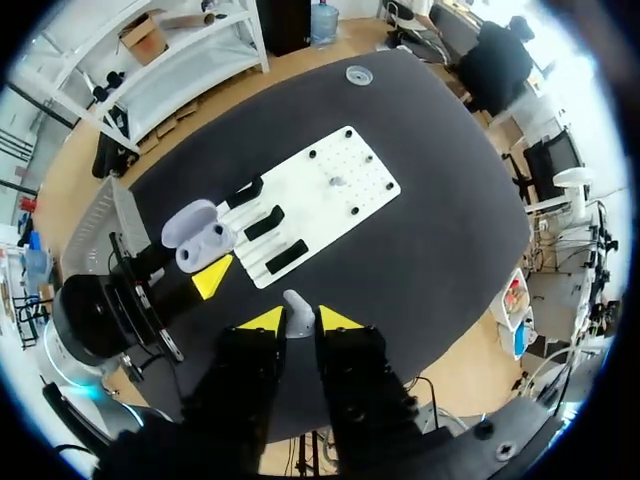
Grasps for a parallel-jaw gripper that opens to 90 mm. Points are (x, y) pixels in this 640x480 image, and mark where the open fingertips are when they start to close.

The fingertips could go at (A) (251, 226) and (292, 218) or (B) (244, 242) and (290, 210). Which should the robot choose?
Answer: B

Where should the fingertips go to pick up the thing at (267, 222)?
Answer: [[259, 214], [273, 236]]

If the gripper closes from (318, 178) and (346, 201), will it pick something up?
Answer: No

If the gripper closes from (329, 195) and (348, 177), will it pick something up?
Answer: Yes

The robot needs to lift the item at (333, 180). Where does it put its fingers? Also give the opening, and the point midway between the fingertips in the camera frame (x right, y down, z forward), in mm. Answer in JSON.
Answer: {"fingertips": [[321, 170], [353, 197]], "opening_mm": 69, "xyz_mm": [48, -81, 338]}

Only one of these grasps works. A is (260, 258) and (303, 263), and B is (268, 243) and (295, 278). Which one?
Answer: B

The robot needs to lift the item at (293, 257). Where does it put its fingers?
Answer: [[280, 245], [295, 268]]

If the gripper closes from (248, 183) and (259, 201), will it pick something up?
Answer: Yes

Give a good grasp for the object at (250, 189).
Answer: [[241, 186], [254, 206]]

